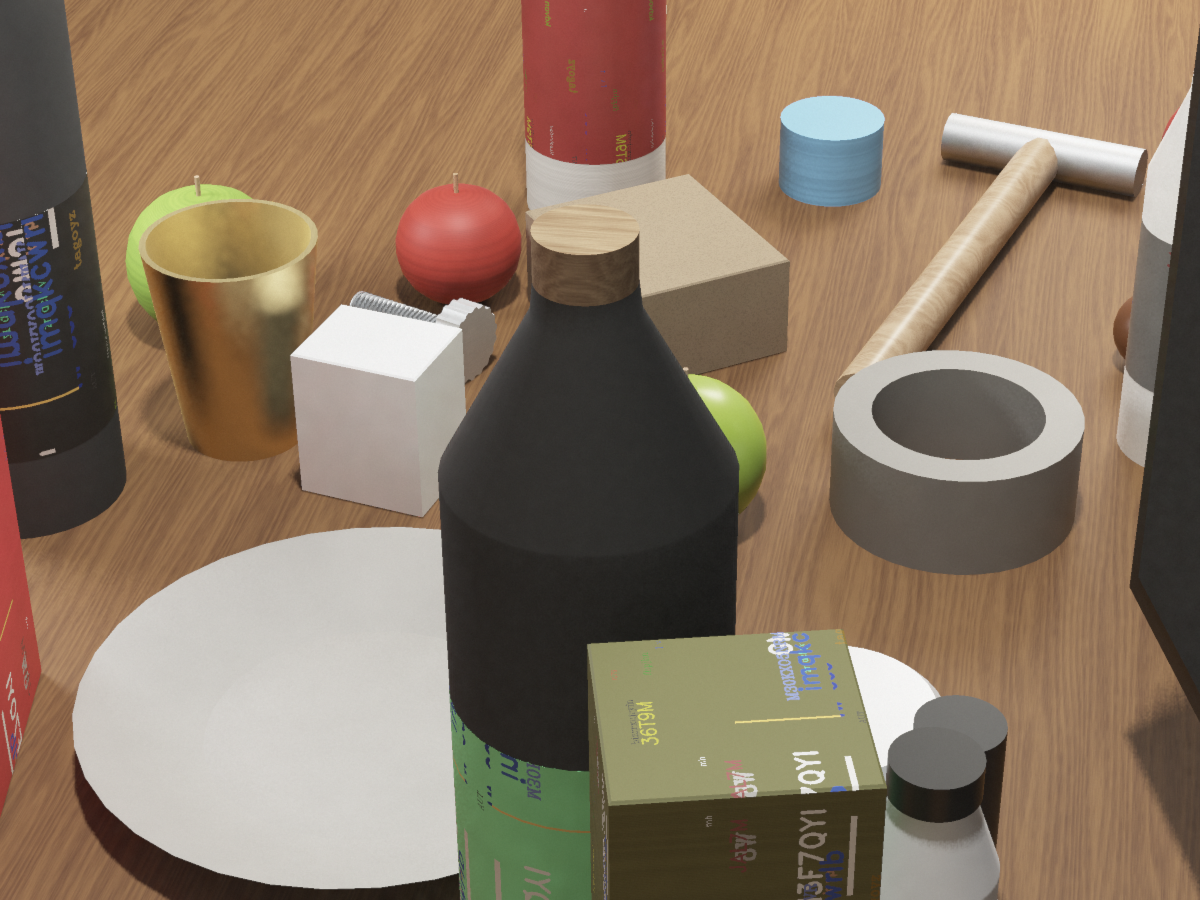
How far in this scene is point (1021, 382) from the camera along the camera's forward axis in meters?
1.137

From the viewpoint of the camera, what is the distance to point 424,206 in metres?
1.272

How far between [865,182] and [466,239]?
9.77 inches

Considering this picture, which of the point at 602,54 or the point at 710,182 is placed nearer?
the point at 602,54

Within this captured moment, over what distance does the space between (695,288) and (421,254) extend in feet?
0.482

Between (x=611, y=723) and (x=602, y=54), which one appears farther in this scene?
(x=602, y=54)

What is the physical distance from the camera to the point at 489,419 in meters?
0.718

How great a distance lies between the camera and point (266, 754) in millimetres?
992

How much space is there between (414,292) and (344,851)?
17.23 inches

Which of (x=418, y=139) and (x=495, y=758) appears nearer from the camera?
(x=495, y=758)

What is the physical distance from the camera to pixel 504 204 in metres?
1.285

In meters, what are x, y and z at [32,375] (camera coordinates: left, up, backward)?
(0.242, 0.032, -1.085)

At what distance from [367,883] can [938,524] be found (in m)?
0.315

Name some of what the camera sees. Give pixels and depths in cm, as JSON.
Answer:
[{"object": "cylinder", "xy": [831, 151], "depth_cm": 136.9}, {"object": "plate", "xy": [285, 714], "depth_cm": 101.3}]

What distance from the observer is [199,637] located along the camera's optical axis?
1.041 metres

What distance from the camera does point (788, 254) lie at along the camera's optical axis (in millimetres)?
1341

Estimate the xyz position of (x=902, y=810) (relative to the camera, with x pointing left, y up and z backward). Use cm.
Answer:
(-9.2, -11.0, -77.4)

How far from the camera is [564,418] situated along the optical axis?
0.703 meters
